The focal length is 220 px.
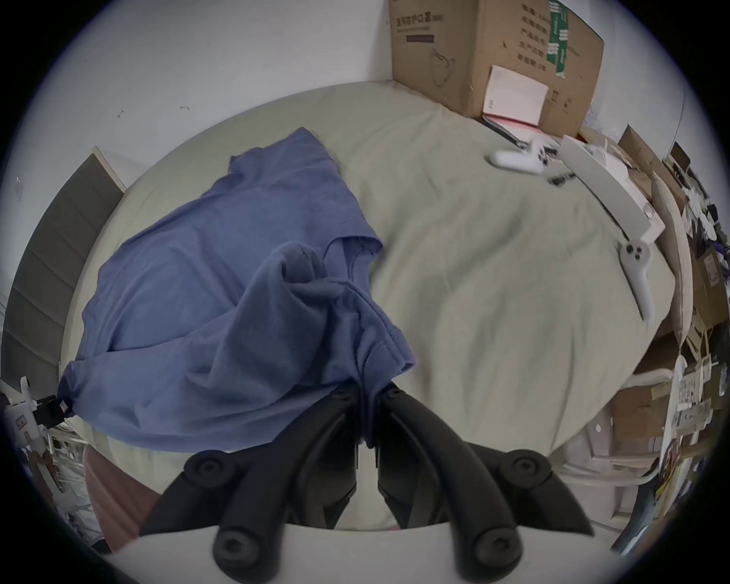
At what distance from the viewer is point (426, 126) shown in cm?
32.0

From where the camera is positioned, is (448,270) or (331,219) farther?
(331,219)

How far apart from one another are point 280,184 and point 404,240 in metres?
0.180

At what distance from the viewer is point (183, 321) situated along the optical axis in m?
0.172

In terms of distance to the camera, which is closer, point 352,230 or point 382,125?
point 352,230

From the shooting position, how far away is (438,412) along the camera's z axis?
129 millimetres

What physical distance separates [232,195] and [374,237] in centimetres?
22.7

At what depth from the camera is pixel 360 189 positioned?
0.234 meters

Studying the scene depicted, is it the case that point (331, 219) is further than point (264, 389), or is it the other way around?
point (331, 219)

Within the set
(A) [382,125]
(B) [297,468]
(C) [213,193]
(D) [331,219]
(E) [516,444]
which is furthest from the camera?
(A) [382,125]

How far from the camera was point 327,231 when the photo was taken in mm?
190

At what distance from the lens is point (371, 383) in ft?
0.328

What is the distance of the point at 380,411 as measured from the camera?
0.080 m

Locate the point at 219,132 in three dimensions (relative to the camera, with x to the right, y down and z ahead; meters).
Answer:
(-0.487, -0.536, 0.484)

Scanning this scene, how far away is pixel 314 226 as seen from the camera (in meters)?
0.200

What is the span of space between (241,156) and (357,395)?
1.393ft

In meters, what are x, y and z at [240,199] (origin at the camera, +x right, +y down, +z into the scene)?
(-0.169, -0.127, 0.244)

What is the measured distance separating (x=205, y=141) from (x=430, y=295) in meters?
0.835

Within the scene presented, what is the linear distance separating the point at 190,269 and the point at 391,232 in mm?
232

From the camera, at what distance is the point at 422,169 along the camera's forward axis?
0.815 feet

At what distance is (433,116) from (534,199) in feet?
0.961

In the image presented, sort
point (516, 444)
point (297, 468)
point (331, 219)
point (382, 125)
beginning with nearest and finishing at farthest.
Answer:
point (297, 468) → point (516, 444) → point (331, 219) → point (382, 125)

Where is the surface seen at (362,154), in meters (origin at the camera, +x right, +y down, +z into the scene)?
(-0.003, -0.200, 0.272)
